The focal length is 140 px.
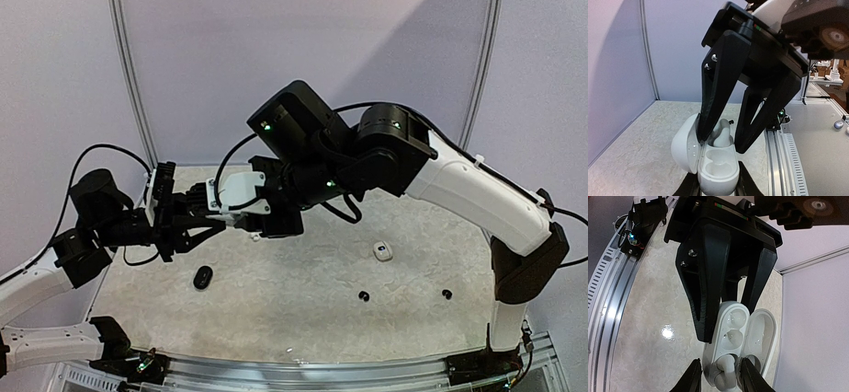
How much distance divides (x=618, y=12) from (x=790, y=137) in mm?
1078

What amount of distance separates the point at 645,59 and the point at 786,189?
1.03 m

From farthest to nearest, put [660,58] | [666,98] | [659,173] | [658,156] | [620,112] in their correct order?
[666,98]
[660,58]
[620,112]
[658,156]
[659,173]

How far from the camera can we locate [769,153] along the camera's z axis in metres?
0.46

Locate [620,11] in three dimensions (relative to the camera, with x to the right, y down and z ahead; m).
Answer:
(-0.549, -0.476, 0.546)

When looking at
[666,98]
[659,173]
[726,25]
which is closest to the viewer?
[726,25]

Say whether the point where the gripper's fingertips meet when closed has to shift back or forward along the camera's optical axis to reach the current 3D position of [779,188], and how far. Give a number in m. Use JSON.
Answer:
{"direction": "forward", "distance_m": 0.232}

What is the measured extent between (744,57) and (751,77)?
5.5 cm

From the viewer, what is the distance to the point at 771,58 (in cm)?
9.7

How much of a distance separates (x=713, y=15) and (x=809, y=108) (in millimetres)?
772

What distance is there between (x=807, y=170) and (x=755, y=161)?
0.19 m

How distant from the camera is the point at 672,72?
0.88 m

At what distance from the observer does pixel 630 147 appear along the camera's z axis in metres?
0.51

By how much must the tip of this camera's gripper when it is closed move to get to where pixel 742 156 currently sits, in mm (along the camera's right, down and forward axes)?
(92, 167, 374)

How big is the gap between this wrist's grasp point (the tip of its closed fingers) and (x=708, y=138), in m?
0.02

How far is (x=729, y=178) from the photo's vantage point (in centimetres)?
6.3

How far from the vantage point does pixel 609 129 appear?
54.9 centimetres

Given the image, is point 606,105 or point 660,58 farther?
point 660,58

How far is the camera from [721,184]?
60 mm

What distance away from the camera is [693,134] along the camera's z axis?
0.09 metres

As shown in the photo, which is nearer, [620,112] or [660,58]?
[620,112]

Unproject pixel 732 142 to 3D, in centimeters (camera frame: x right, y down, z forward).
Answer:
(1.2, 3.5, 10.0)

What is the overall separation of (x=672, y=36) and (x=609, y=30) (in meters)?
0.39

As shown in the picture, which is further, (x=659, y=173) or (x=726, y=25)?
(x=659, y=173)

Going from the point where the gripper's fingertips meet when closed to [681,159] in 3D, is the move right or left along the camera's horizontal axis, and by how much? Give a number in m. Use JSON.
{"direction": "left", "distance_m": 0.020}

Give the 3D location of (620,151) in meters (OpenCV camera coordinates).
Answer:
(-0.433, 0.251, 0.484)

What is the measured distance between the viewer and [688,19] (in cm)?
71.9
